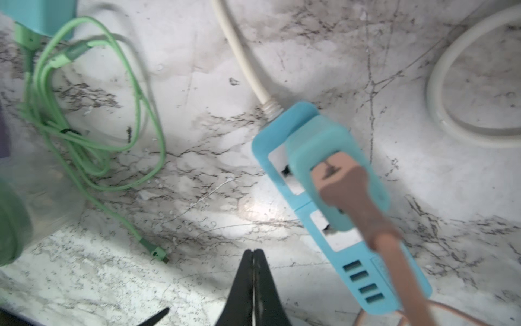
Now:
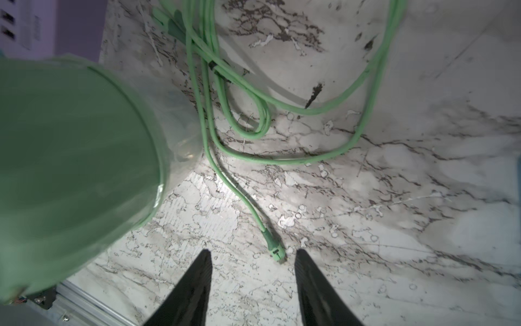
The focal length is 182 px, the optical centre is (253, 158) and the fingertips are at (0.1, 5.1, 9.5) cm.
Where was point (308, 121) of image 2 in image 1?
[134, 152]
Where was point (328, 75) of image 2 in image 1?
[130, 120]
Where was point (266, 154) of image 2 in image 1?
[123, 182]
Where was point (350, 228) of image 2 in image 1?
[195, 221]
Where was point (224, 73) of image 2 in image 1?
[71, 139]
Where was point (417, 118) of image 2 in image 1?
[189, 132]
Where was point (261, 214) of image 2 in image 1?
[137, 228]
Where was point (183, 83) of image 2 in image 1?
[58, 149]
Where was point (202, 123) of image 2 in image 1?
[72, 175]
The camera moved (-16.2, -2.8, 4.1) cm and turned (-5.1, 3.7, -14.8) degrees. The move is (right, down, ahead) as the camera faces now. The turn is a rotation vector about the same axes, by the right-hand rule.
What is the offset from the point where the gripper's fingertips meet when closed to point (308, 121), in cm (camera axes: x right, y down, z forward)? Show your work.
Match in image 1: (134, 152)
Lens distortion: small
Corrected for the turn = (134, 152) rotated by (5.1, -3.7, 14.8) degrees = (123, 101)
Shift in x = 123 − 308 = -185 px
Pixels from centre = 123 − 253 = -130 px
Depth = (focal length × move right − pixels from centre × move ahead) ÷ shift = (182 × (-16.2) − (-130) × 4.1) ÷ (-185) = (-2948.4 − (-533)) ÷ (-185) = -2415.4 ÷ (-185) = 13.1 cm
Right of the camera ≈ 3.9 cm
Down from the camera ≈ -2.5 cm
From the fingertips = (right, down, depth) − fingertips = (3.9, -2.5, 13.1) − (0.1, 5.1, 9.5) = (3.8, -7.6, 3.6) cm
Between the fingers? no
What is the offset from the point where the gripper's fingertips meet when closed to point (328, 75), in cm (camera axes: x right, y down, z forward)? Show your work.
Match in image 1: (130, 120)
Lens distortion: small
Corrected for the turn = (130, 120) rotated by (5.1, -3.7, 14.8) degrees = (125, 66)
Shift in x = 125 − 328 = -203 px
Pixels from centre = 125 − 253 = -128 px
Depth = (focal length × move right − pixels from centre × move ahead) ÷ shift = (182 × (-16.2) − (-128) × 4.1) ÷ (-203) = (-2948.4 − (-524.8)) ÷ (-203) = -2423.6 ÷ (-203) = 11.9 cm
Right of the camera ≈ 4.9 cm
Down from the camera ≈ -5.0 cm
From the fingertips = (right, down, depth) − fingertips = (4.9, -5.0, 11.9) − (0.1, 5.1, 9.5) = (4.8, -10.1, 2.4) cm
Between the fingers? no
